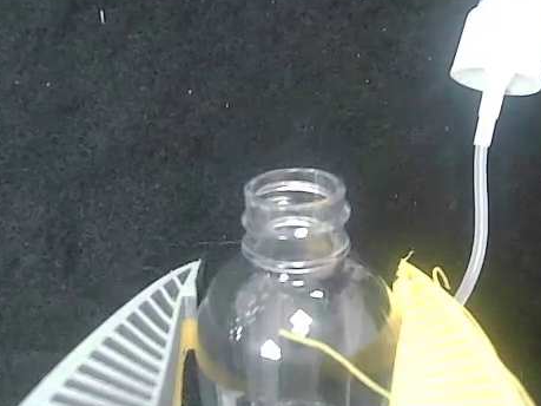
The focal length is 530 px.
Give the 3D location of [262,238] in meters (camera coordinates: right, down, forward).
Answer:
(-0.002, 0.008, 0.113)

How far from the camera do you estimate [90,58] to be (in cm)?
16.0

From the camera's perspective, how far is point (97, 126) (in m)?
0.16

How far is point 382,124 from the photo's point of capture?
15.6 cm

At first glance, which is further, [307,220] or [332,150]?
[332,150]

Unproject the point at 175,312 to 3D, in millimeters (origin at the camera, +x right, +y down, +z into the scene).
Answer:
(-20, 22, 111)

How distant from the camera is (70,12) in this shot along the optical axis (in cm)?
15.9

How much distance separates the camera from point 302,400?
105mm

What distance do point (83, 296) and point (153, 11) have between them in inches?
3.46

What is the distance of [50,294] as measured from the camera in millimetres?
165

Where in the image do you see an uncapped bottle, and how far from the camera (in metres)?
(294,211), 0.110 metres

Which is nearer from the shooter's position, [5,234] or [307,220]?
[307,220]

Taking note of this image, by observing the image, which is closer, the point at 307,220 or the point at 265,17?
the point at 307,220

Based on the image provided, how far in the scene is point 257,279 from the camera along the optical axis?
11.2 centimetres

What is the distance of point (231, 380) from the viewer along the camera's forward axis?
0.358 ft

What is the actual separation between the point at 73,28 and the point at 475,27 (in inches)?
4.46

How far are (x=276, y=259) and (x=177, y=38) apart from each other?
0.08 metres

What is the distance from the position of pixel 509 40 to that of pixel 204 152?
8.7cm
